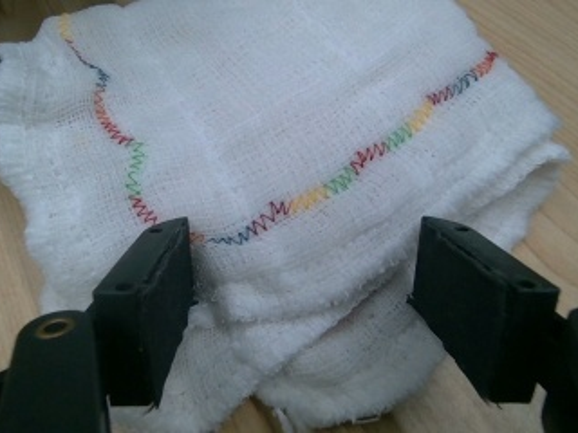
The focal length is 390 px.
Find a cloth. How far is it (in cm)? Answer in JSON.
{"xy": [286, 136], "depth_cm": 9.3}
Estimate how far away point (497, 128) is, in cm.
9.7
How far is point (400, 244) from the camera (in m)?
0.088
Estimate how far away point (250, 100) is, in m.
0.098
